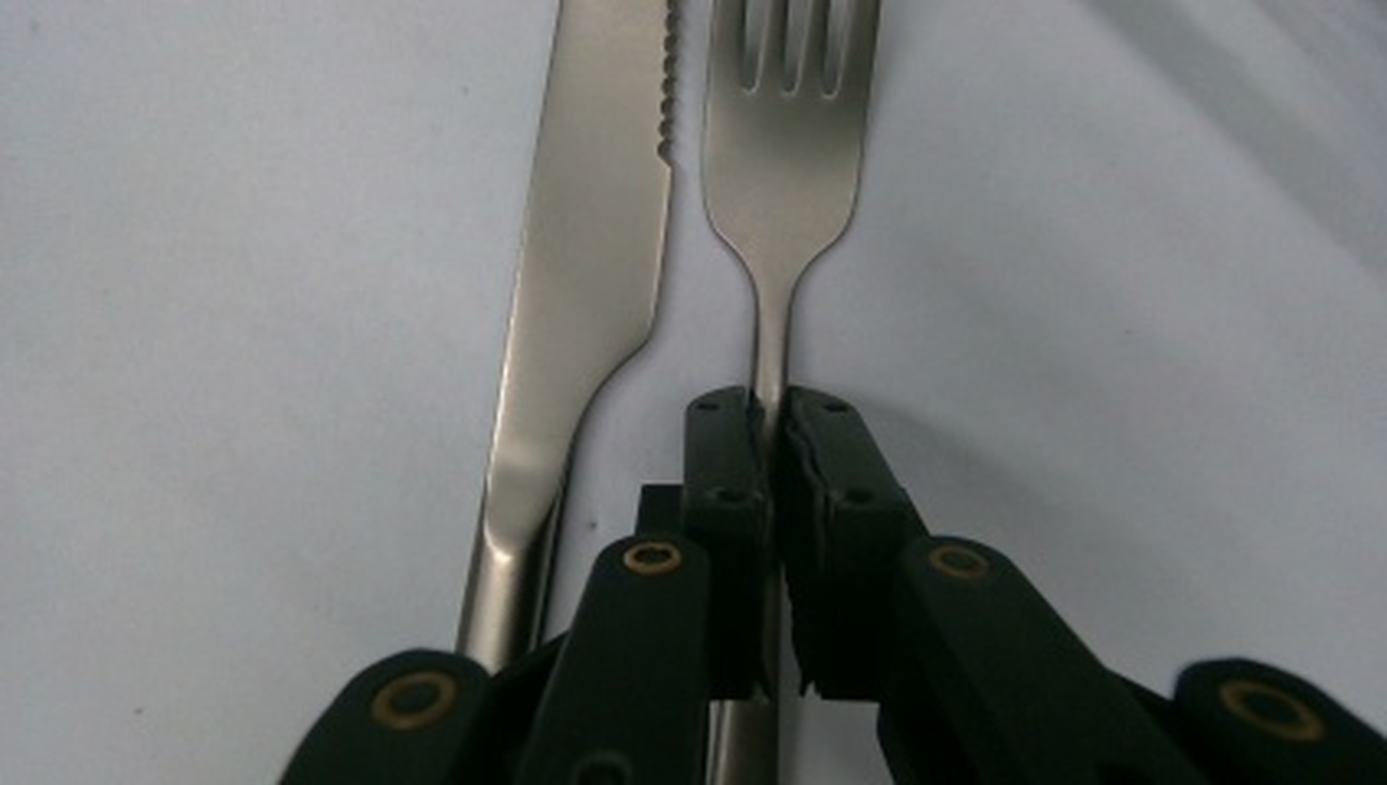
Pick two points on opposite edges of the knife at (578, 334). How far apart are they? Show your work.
Actual size: about 2.0 cm
Edges: (511, 324), (640, 344)
Size in the image = sqrt((640 - 511)^2 + (344 - 324)^2) = 131 px
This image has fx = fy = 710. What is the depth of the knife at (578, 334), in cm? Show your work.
Depth = focal length * actual size / size in the image = 710 * 2.0 / 131 = 10.8 cm
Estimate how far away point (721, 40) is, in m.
0.104
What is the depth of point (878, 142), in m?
0.105
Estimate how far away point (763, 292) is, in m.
0.106
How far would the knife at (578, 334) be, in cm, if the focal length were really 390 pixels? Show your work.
Depth = focal length * actual size / size in the image = 390 * 2.0 / 131 = 6.0 cm
